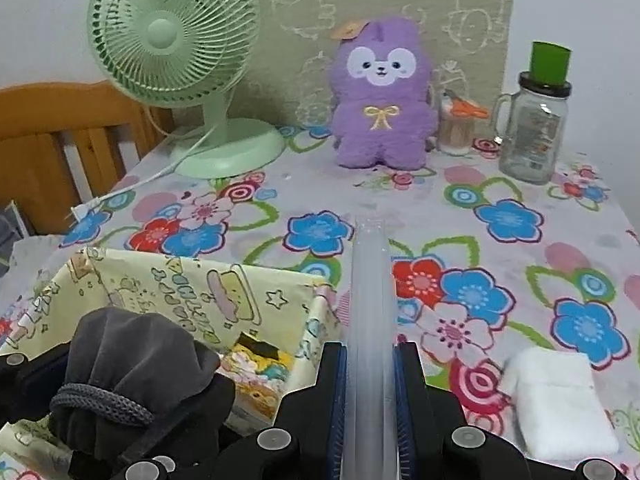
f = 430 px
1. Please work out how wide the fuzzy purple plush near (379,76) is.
12.5 cm
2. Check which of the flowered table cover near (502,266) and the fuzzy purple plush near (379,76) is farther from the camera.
The fuzzy purple plush
